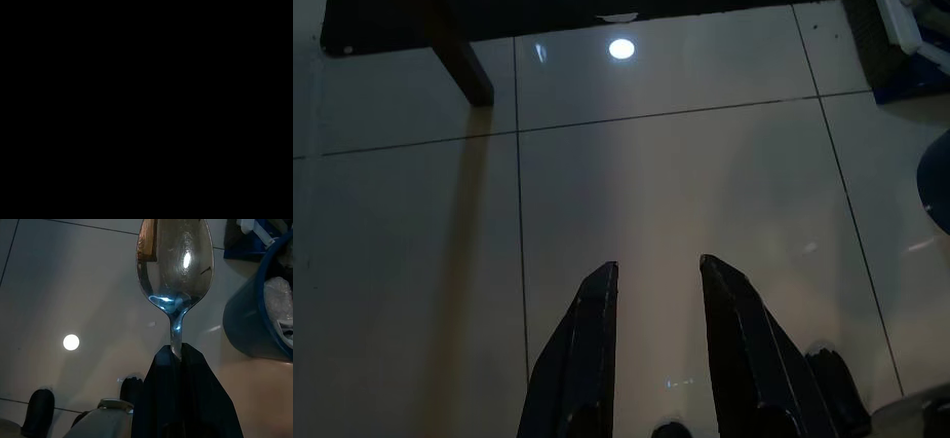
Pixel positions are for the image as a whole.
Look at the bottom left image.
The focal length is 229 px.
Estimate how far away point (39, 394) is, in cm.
64.1
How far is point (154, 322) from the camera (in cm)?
68.7
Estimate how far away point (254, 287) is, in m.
0.456
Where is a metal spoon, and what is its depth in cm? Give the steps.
Position in the image: (176, 251)
Opposite edges: (137, 276), (212, 276)
Span in the image = 212 − 137 = 75 px
Actual span ≈ 3.9 cm
Distance from the camera = focal length × actual span / span in the image = 229 × 3.9 / 75 = 11.9 cm
